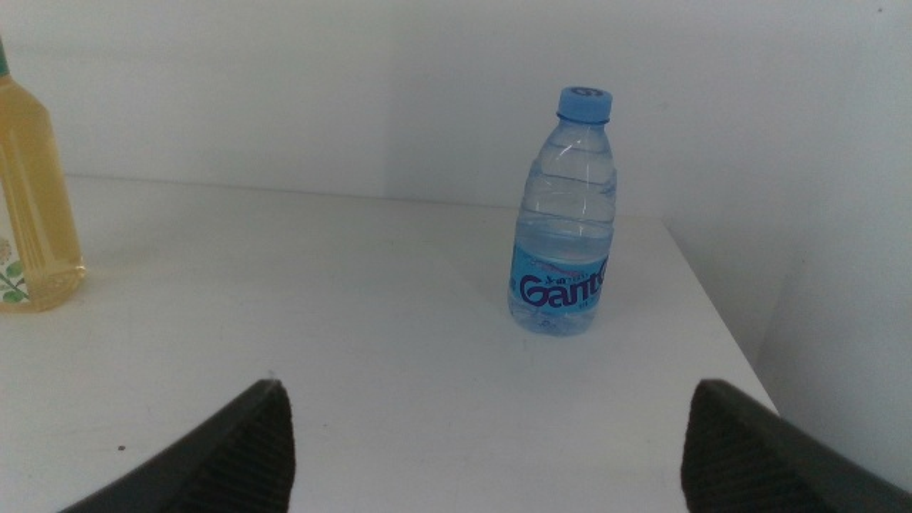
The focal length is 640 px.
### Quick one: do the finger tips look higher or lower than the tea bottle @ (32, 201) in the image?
lower

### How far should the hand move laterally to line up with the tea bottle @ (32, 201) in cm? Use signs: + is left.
26.6

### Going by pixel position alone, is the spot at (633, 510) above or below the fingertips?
below

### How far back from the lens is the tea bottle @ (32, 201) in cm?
39.5

